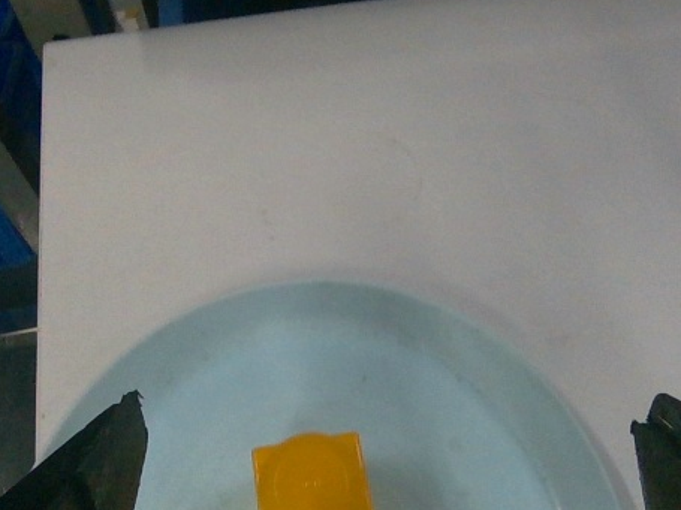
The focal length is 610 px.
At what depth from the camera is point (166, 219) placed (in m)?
0.257

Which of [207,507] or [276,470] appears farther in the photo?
[207,507]

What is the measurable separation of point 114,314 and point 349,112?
0.471 feet

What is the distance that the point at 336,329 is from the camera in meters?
0.221

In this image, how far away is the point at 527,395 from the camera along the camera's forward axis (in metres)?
0.205

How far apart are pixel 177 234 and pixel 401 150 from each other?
107 mm

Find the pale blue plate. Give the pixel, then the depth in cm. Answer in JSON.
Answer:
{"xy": [473, 365], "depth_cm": 20.9}

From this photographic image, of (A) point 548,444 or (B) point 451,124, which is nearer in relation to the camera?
(A) point 548,444

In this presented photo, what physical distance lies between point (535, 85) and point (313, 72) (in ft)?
0.364

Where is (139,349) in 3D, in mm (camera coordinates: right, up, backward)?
(-69, -32, -204)

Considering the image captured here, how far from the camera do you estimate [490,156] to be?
28.0 centimetres

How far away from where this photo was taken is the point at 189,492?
19.2 centimetres

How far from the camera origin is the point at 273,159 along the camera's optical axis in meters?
0.276

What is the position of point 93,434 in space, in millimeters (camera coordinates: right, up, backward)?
(-35, -26, -85)

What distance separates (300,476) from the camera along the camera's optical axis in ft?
0.459

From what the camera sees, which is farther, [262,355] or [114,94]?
[114,94]

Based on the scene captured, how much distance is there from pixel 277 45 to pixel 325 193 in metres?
0.103

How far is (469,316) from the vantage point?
232mm
